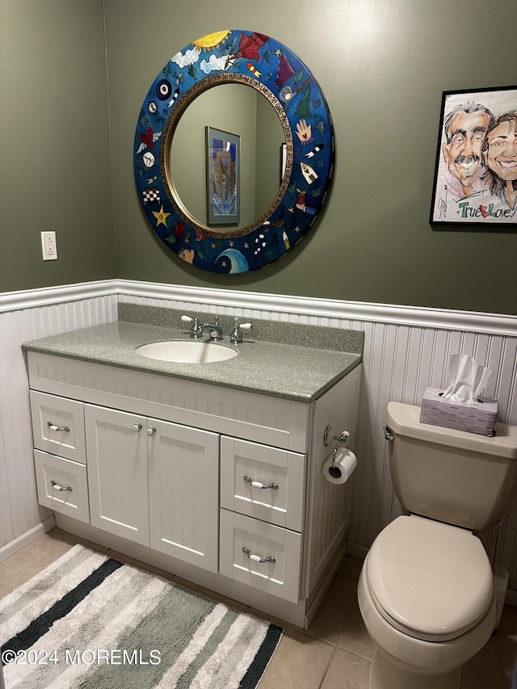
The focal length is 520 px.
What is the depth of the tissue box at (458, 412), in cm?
158.8
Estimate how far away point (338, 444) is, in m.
1.653
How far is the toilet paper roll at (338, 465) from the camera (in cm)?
160.9
